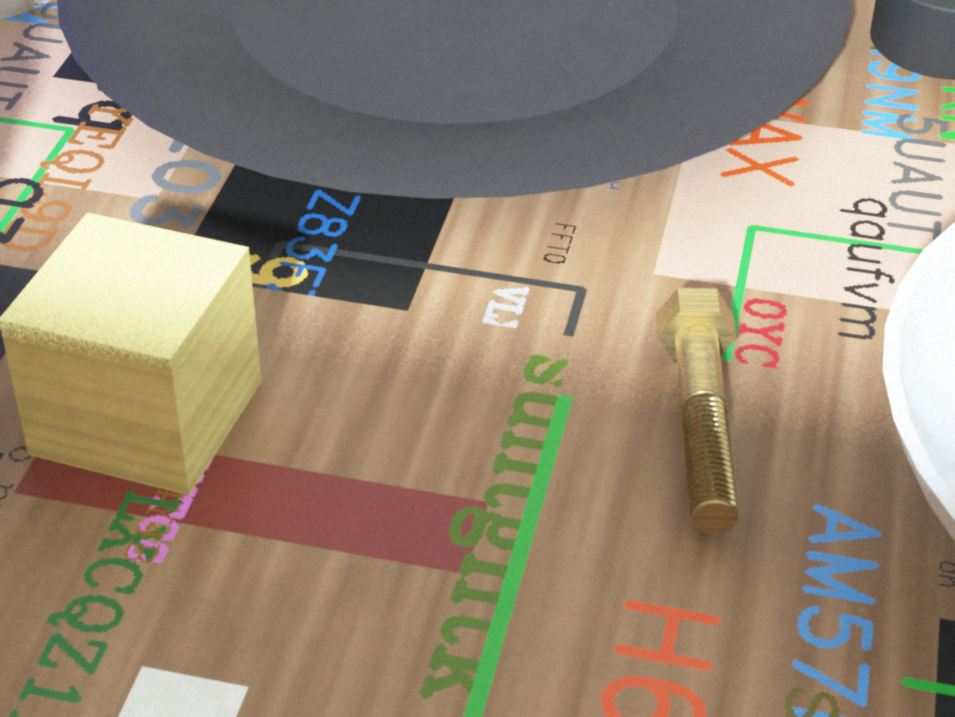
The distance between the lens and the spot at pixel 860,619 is 0.358 m.
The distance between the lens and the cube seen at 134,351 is 0.359 m.
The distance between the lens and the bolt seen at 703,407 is 0.387 m.
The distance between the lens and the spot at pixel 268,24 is 0.521 m.
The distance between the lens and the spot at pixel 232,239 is 0.450 m.
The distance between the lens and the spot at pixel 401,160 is 0.455 m.
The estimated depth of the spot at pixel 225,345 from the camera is 0.384 m.
